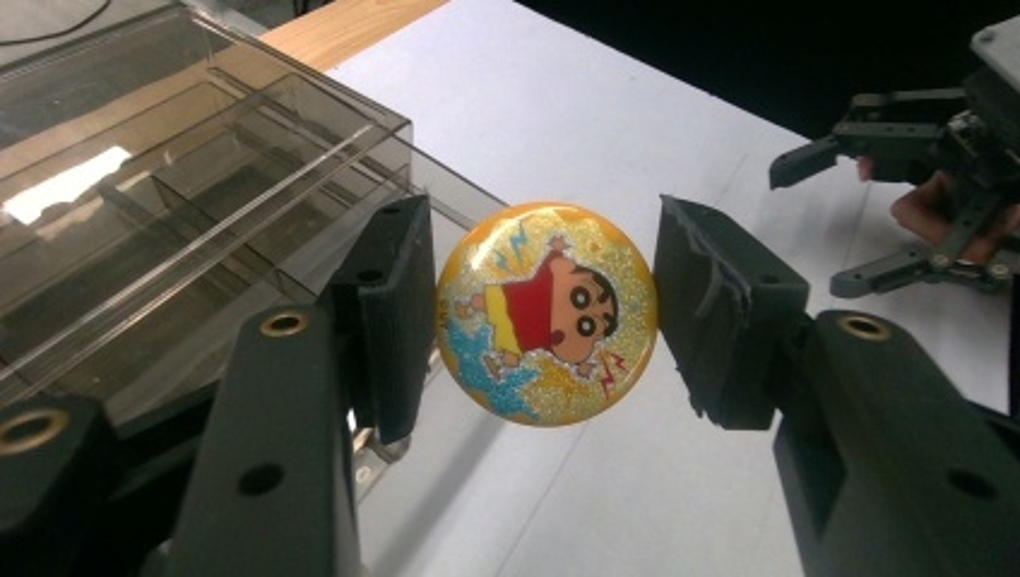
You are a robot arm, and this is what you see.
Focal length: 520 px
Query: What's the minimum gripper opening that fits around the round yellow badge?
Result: 3.7 centimeters
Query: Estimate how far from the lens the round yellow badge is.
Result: 8.8 centimeters
